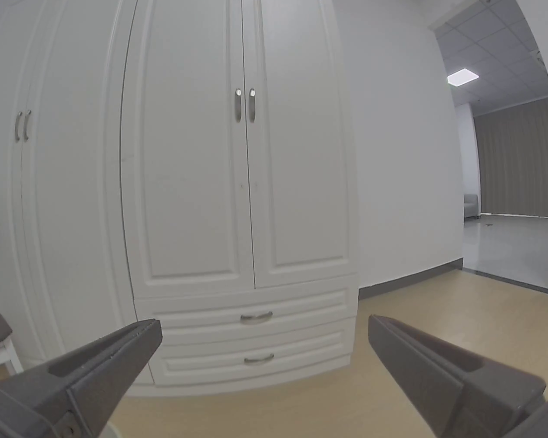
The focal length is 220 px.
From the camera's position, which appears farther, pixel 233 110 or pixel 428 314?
pixel 428 314

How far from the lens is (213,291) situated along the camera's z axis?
27.10 inches

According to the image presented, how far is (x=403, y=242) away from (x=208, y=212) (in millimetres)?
1498

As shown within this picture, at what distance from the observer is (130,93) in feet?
1.846

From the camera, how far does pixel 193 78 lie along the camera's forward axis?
612mm

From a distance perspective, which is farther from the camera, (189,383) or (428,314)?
(428,314)

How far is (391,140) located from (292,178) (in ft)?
3.842

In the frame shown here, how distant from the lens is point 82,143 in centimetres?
53.7

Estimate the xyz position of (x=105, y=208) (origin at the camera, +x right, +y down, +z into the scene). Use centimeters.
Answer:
(-51.1, -2.8, 57.9)

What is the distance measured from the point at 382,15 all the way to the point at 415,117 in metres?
0.980

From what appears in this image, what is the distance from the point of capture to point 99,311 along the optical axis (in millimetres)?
593

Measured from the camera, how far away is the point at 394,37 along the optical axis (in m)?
1.458

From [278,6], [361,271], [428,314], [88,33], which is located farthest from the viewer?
[361,271]

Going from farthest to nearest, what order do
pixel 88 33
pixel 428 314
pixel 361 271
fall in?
pixel 361 271, pixel 428 314, pixel 88 33

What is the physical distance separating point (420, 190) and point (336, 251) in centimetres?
126.9

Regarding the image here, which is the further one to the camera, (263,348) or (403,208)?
(403,208)

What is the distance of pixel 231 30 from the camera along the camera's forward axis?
0.625 metres

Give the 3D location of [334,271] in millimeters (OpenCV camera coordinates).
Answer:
(219, 191, 794)

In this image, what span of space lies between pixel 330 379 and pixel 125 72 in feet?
4.470

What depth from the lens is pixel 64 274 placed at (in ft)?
1.807

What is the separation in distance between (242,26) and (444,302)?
6.147 feet

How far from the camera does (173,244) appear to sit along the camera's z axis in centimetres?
64.5

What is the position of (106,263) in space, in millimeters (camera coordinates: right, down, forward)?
(-522, 145, 591)
